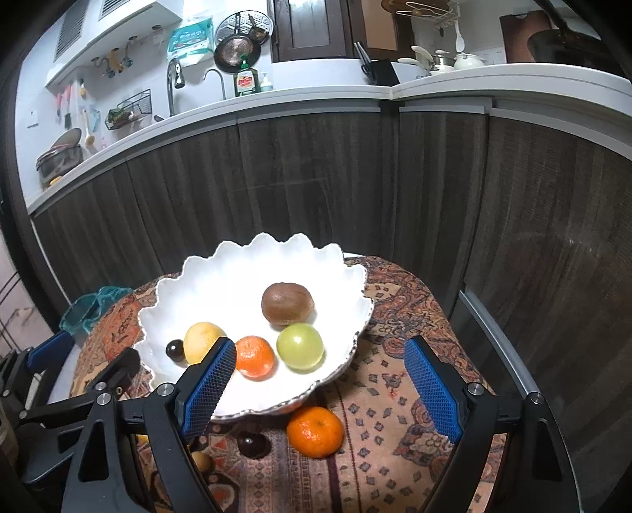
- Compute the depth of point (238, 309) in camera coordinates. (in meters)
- 0.335 m.
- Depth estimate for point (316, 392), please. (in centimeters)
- 22.7 cm.
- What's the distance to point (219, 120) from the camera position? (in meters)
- 0.532 m.
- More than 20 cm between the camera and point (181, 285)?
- Yes.
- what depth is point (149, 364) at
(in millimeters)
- 196 mm.
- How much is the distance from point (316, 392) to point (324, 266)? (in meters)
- 0.171 m.
